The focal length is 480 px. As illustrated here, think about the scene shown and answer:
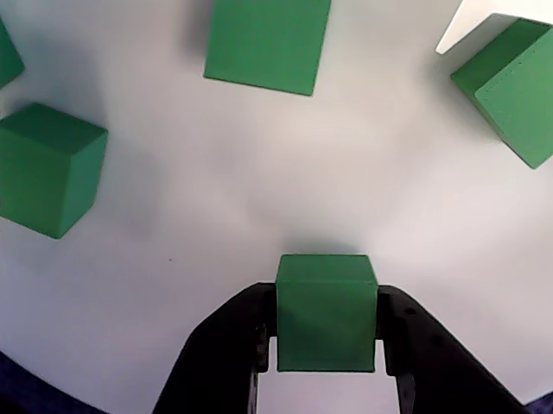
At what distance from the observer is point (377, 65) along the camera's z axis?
0.326 ft

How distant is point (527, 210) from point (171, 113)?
0.291 ft

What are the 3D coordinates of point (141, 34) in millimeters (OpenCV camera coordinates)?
(-40, -39, 98)

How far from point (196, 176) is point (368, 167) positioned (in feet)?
0.13

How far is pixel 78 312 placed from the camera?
123mm

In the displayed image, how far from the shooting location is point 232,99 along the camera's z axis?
0.10 metres

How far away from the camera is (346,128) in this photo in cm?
10.4

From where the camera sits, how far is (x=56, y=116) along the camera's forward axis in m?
0.10

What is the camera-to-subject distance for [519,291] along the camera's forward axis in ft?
0.37

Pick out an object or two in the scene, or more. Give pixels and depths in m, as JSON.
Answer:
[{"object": "loose cube", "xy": [267, 39], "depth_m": 0.083}]

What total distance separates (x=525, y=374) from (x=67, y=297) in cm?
14.1

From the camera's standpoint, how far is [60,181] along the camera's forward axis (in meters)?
0.09

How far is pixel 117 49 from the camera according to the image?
0.10m

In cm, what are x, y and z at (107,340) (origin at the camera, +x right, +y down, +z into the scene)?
(-6.2, 4.1, 12.6)

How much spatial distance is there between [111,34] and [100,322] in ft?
0.27
